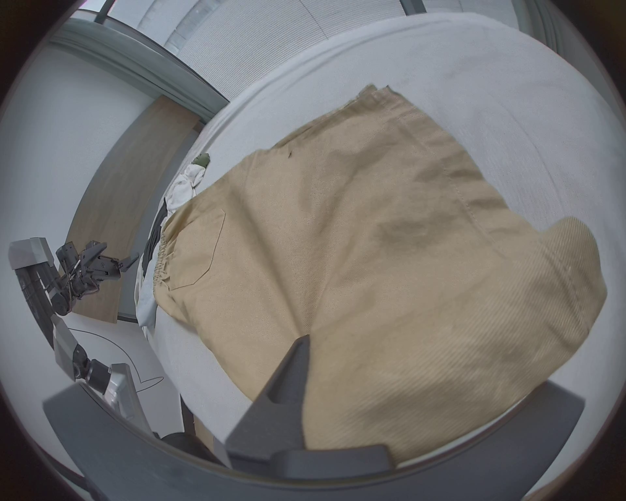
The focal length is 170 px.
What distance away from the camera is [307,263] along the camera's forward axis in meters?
0.108

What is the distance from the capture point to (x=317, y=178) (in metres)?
0.124

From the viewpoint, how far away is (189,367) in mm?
190

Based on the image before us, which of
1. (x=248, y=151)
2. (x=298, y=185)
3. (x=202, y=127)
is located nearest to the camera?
(x=298, y=185)

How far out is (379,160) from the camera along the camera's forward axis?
0.345 ft

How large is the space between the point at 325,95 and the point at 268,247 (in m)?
0.263

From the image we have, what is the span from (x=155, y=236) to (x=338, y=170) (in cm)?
61.5

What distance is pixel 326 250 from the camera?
10.7 centimetres

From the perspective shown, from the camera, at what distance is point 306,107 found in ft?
0.731

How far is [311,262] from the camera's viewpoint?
107 mm

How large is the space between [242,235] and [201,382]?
211 millimetres

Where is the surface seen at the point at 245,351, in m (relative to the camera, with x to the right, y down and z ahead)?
(-0.048, 0.071, 0.105)

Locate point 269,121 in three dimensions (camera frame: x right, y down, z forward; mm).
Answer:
(-85, -257, 281)

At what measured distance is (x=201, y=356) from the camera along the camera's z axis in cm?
18.0

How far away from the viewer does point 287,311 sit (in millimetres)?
104

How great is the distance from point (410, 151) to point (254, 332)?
0.165 m

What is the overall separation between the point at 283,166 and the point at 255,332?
142 millimetres

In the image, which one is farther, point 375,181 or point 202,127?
point 202,127

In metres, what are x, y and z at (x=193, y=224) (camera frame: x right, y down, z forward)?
(-0.163, -0.036, 0.202)

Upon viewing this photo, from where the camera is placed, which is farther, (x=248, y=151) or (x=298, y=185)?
(x=248, y=151)

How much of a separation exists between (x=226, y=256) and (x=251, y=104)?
57.9 centimetres

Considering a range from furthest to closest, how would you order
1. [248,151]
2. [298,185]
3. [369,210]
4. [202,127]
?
[202,127], [248,151], [298,185], [369,210]

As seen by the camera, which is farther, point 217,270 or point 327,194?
point 217,270
